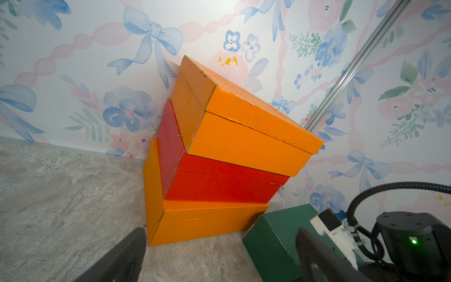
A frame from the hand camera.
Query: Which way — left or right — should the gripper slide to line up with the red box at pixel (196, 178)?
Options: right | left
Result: left
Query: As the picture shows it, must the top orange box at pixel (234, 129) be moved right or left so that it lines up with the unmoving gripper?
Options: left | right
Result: left
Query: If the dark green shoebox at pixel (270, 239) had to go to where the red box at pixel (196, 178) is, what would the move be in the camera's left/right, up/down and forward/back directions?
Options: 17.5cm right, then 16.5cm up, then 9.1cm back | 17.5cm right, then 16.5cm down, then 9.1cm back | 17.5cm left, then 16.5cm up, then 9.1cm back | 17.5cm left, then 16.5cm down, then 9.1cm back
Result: 17.5cm left, then 16.5cm up, then 9.1cm back
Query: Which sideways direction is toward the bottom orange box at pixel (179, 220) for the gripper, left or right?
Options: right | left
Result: left
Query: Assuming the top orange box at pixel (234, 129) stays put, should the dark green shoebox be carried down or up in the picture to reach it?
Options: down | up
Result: up
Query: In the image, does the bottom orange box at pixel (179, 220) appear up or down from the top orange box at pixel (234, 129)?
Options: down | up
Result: down
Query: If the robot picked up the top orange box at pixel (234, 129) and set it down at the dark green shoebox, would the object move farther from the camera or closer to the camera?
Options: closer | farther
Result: farther
